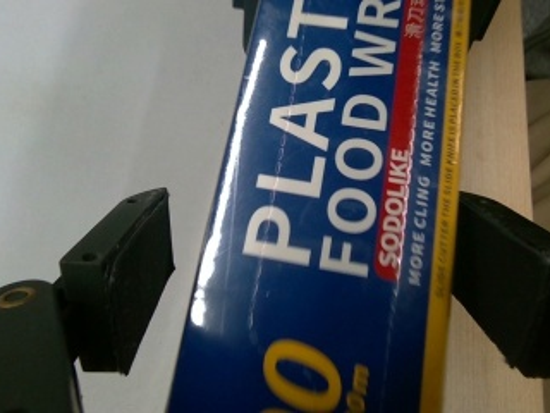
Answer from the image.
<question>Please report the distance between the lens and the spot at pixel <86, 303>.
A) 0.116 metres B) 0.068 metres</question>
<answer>B)</answer>
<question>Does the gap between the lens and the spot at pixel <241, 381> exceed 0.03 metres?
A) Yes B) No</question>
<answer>A)</answer>
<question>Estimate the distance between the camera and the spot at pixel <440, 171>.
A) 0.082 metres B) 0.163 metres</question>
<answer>A)</answer>
